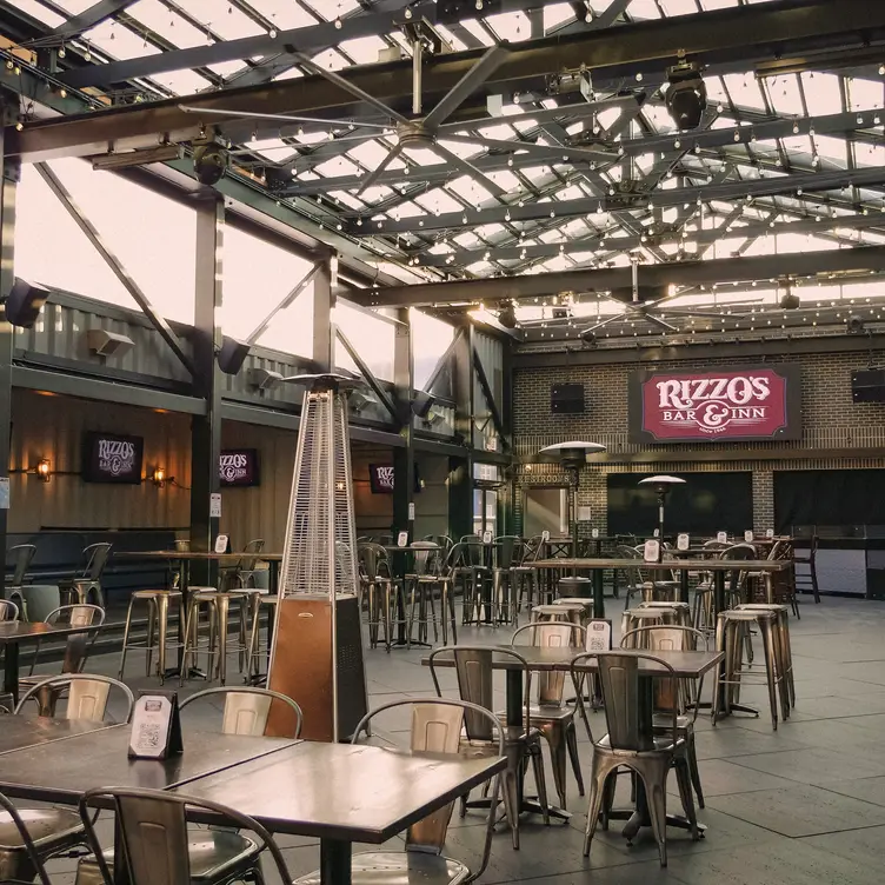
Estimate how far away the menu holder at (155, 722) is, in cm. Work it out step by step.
Opposite edges: (155, 692), (155, 760)
Actual span ≈ 18.8 cm
Span in pixels = 760 - 692 = 68 px
Focal length ≈ 1000 px
Distance from the camera = focal length · actual span / span in pixels = 1000 · 18.8 / 68 = 276.5 cm
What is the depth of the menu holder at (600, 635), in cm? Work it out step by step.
Opposite edges: (598, 619), (598, 652)
Actual span ≈ 14.9 cm
Span in pixels = 652 - 619 = 33 px
Distance from the camera = focal length · actual span / span in pixels = 1000 · 14.9 / 33 = 451.5 cm
